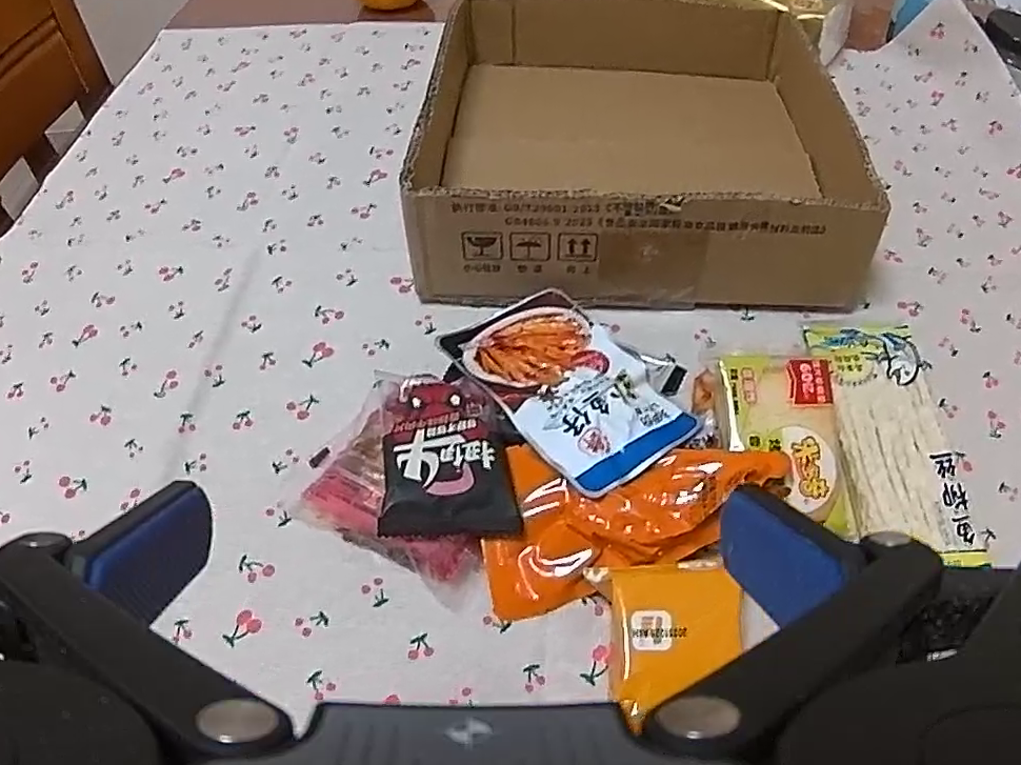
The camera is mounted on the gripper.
If this photo were printed as a transparency, would the small yellow pack located at (678, 624) appear on the right or left when viewed face-down? -> Left.
If the image were mistakenly rotated a full 360 degrees, which side of centre would the yellow bread pack located at (788, 440) land on, left or right? -> Right.
After turning the image 90 degrees counterclockwise, is the long fish-strip pack located at (899, 440) above or below the blue-and-white pack located at (573, 398)? -> Above.
In standard image coordinates, where y grows downward, which of the small yellow pack located at (678, 624) or the blue-and-white pack located at (573, 398) has the smaller y value? -> The blue-and-white pack.
If a strip of tape covers one side edge of the picture far enough to hide the yellow bread pack located at (788, 440) but not the black pack located at (446, 477), which edge is it on: right or left? -> Right.
If the arm picks up the long fish-strip pack located at (899, 440) and sets it down on the black pack located at (446, 477), is its sideways motion in the image rightward? -> No.
